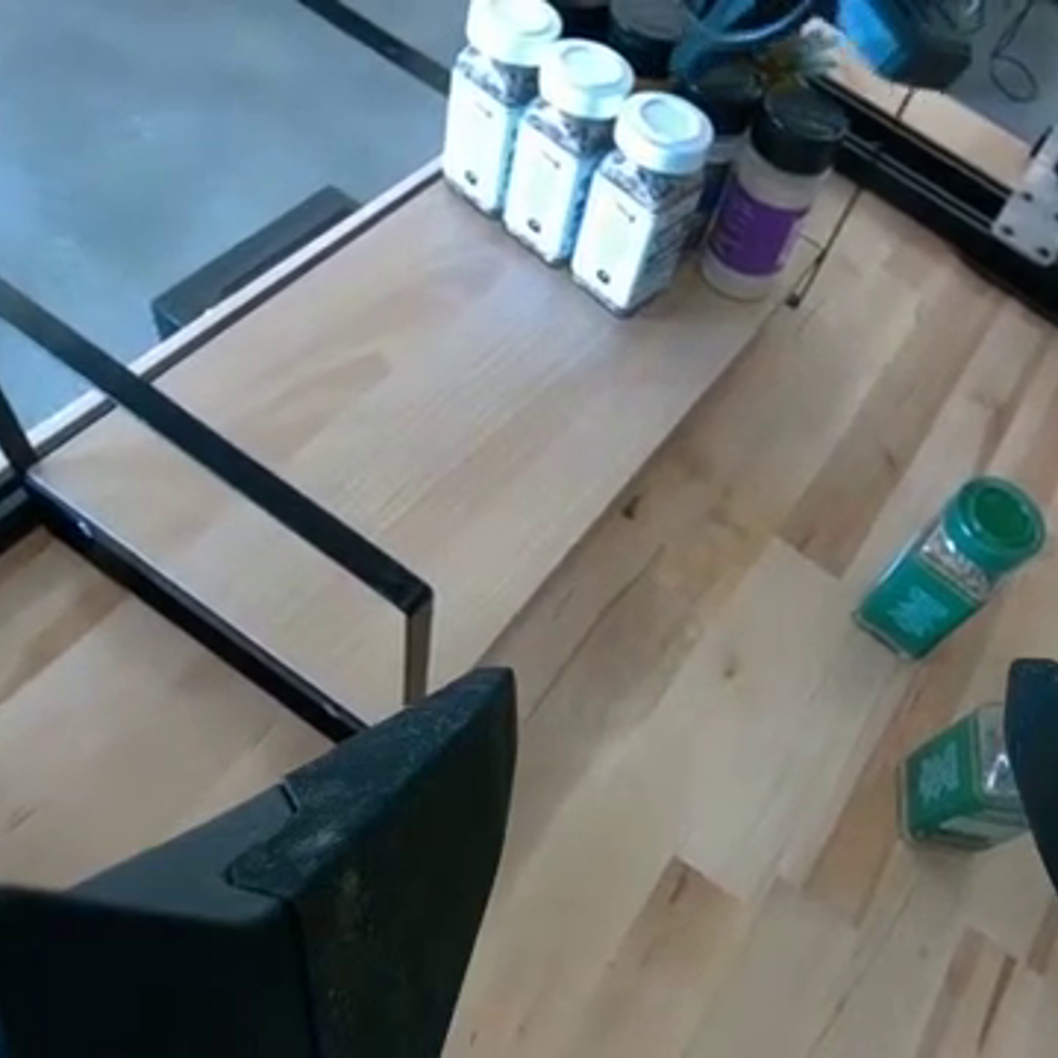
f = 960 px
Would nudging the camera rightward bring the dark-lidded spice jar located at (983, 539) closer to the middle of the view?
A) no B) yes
B
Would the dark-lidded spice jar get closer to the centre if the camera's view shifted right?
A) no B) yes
B
